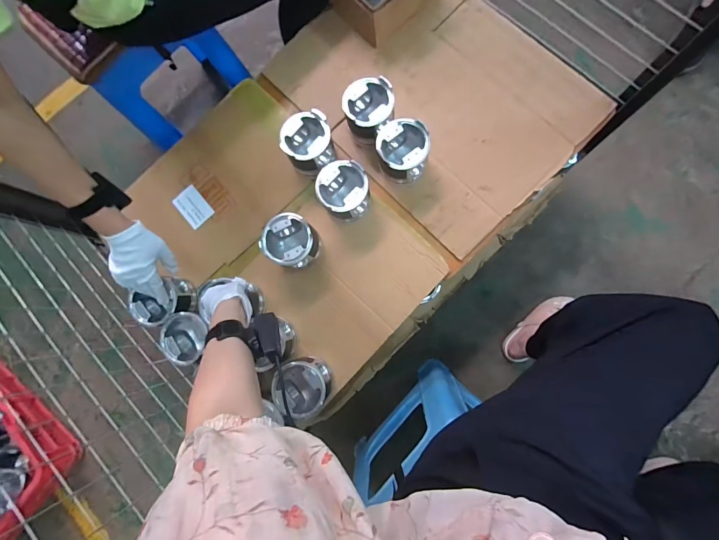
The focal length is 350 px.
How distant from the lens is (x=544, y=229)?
3.346 feet

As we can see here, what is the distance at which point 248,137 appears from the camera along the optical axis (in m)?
0.803

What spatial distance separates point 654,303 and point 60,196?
92.2cm

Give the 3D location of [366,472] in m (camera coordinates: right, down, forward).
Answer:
(0.015, 0.429, 0.749)

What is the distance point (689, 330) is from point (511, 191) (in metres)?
0.367

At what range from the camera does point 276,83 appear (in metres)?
0.801

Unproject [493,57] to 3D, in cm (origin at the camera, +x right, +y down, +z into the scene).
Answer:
(27.9, -44.2, 73.7)

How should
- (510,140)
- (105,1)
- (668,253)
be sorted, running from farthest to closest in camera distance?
(668,253)
(510,140)
(105,1)

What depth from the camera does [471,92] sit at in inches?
28.88

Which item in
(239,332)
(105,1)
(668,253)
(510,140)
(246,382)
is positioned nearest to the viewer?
(246,382)

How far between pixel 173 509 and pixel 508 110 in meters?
0.813

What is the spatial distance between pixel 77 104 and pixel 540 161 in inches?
54.49

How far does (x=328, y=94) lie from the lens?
31.15 inches

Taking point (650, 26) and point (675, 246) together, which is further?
point (675, 246)

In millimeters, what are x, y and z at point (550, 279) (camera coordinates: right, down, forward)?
(553, 27, 1020)

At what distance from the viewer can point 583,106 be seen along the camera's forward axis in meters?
0.710

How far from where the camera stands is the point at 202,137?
0.801 meters

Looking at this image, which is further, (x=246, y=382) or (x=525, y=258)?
(x=525, y=258)

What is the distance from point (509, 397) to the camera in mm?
495

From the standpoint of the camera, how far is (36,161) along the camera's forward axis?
19.13 inches

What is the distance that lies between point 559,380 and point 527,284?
1.887ft

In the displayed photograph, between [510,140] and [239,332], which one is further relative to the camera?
[510,140]

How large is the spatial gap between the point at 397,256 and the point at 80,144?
3.807 feet
